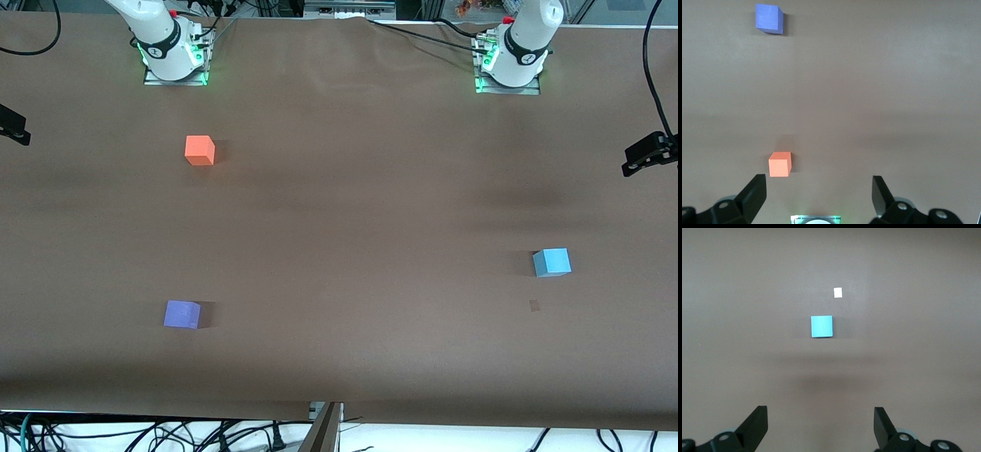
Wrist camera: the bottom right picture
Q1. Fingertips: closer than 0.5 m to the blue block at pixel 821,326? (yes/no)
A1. yes

